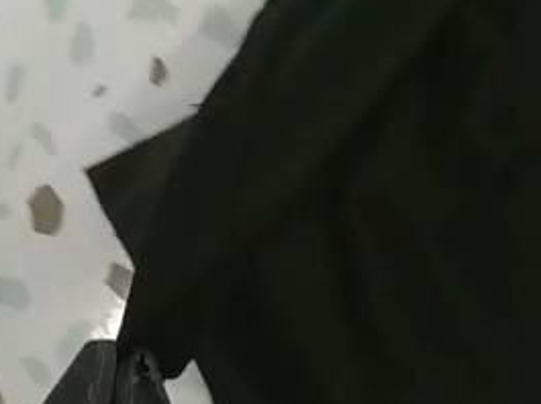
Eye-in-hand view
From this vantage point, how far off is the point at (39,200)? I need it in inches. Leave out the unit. 11.6
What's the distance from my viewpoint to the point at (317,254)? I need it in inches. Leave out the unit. 10.8
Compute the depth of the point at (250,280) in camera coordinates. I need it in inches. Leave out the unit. 10.8
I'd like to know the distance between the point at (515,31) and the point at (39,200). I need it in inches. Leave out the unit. 6.9
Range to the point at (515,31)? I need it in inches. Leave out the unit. 10.4
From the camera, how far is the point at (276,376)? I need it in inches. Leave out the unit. 10.8
